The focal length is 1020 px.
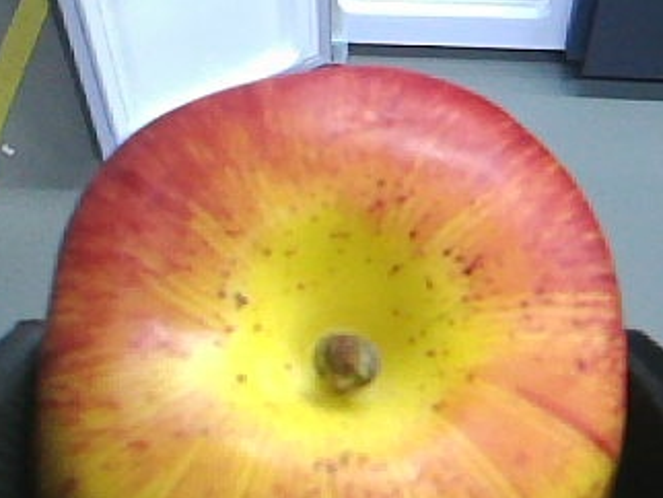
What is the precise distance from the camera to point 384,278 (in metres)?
0.111

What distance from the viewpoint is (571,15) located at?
1.516 m

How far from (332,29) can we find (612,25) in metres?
0.411

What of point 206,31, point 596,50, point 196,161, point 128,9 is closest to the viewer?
point 196,161

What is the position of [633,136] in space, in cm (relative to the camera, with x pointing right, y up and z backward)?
(44.6, 16.6, -149.5)

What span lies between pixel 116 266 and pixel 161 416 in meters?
0.020

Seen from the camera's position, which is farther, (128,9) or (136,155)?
(128,9)

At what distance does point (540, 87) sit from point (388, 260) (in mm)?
1507

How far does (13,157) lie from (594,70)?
87.6 centimetres

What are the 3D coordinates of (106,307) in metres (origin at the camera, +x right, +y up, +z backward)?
(-0.023, -0.006, -0.104)

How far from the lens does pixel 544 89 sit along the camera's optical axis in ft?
5.117

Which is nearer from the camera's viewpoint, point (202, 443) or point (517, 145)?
point (202, 443)

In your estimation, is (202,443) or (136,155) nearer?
(202,443)

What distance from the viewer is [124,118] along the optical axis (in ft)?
4.499

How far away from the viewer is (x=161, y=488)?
8.7cm

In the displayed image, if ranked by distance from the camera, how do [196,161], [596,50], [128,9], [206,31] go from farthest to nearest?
[596,50], [206,31], [128,9], [196,161]

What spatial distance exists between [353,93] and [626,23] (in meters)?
1.412

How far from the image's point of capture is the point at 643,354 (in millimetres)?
112

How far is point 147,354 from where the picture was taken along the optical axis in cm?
9.6

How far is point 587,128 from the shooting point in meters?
1.508

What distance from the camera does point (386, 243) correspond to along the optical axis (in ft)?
0.366

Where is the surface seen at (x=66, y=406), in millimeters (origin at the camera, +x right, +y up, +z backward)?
(-26, -15, -103)
